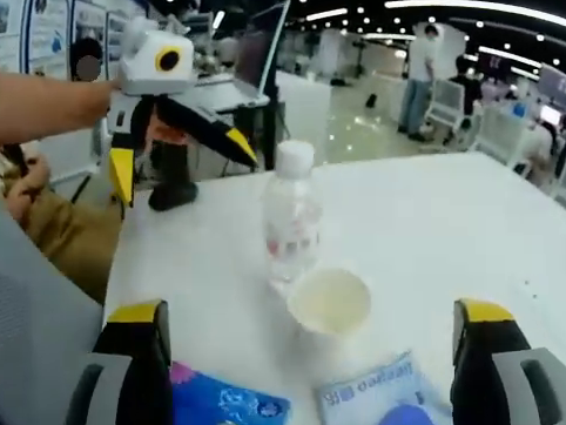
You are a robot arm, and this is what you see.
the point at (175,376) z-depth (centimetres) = 18.5
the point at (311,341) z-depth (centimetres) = 23.8
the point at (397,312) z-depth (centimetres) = 26.0
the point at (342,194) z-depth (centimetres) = 47.7
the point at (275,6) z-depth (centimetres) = 46.3
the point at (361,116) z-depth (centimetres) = 395.2
